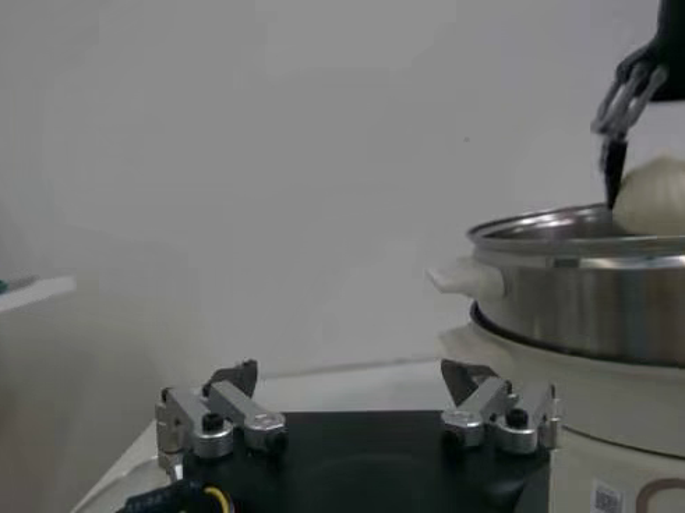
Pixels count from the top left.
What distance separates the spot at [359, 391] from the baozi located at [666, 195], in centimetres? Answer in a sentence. The distance separating the spot at [359, 391] and the baozi located at [666, 195] is roughly 42.4 cm.
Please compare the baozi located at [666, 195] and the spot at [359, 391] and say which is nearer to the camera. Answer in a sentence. Between the baozi located at [666, 195] and the spot at [359, 391], the one that comes first in depth is the baozi located at [666, 195].
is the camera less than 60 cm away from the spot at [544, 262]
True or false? true
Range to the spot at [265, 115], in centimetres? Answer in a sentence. In camera coordinates, the spot at [265, 115] has a depth of 66.7 cm.
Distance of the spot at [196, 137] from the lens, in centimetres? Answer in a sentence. The z-distance from the camera to the spot at [196, 137] is 67.3 cm.
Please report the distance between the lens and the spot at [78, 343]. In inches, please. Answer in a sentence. The spot at [78, 343] appears at a camera distance of 28.5 in.
